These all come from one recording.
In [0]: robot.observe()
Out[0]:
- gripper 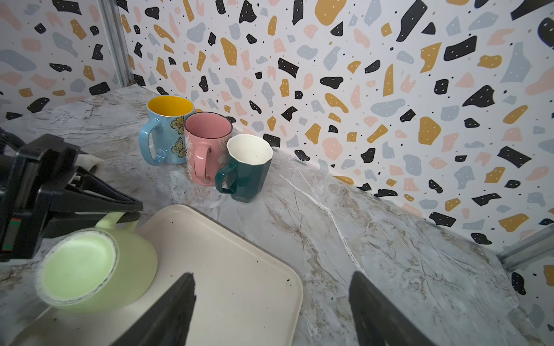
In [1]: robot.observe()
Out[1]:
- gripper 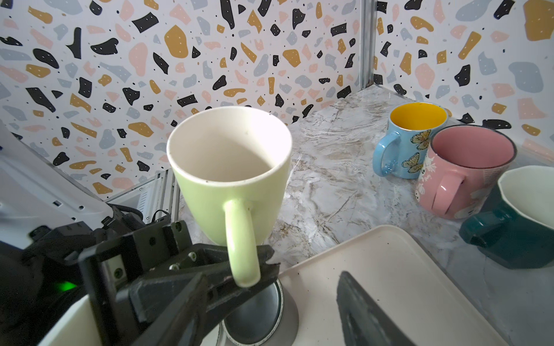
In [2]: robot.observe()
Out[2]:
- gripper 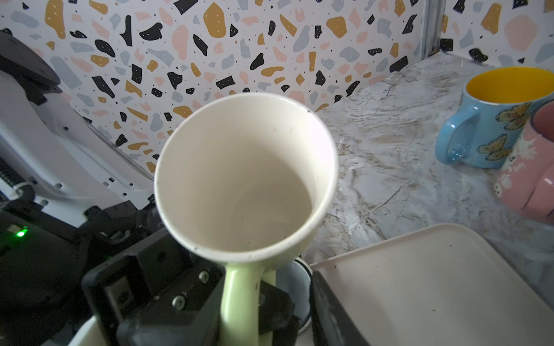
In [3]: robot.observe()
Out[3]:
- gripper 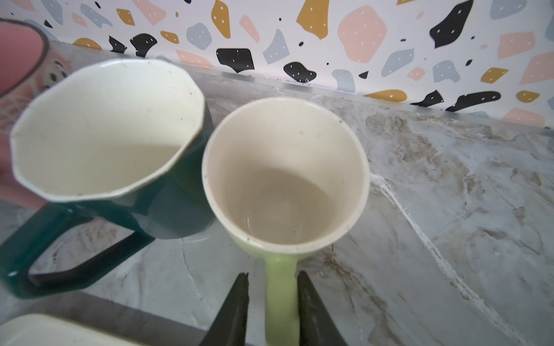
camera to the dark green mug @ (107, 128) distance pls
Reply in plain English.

Looks like 11.8 centimeters.

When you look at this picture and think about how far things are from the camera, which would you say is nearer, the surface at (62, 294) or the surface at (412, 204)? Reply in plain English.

The surface at (62, 294), by the look of it.

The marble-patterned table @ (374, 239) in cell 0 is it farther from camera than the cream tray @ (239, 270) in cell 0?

yes

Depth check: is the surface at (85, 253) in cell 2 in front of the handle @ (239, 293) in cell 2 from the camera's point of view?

no

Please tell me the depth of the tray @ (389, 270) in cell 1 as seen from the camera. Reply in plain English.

About 29.6 centimeters.

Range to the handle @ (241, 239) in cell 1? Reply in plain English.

It's 9.7 centimeters away.

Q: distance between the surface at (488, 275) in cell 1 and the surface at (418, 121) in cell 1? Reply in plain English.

Approximately 24.5 centimeters.

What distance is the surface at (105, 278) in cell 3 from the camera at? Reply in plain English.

Depth: 15.9 centimeters.

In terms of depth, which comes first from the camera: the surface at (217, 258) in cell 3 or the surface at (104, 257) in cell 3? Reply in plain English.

The surface at (104, 257) in cell 3 is closest.

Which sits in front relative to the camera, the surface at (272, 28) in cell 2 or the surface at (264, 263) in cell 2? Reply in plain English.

Pretty sure it's the surface at (264, 263) in cell 2.

